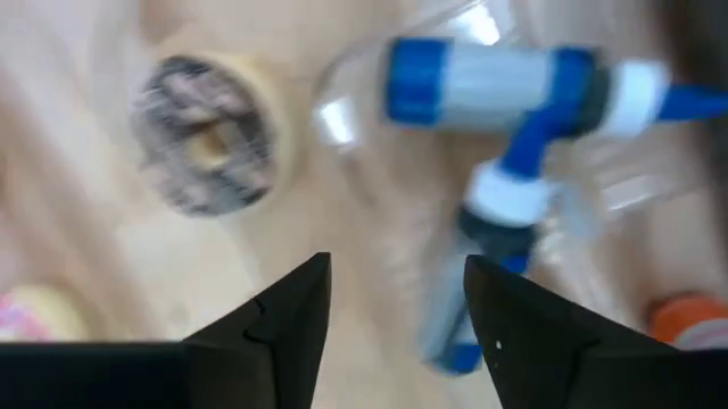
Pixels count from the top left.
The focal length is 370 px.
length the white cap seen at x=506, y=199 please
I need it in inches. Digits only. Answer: 1.2
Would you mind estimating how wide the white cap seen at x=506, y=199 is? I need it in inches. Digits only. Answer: 0.7
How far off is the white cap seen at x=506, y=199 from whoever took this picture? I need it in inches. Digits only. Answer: 5.3
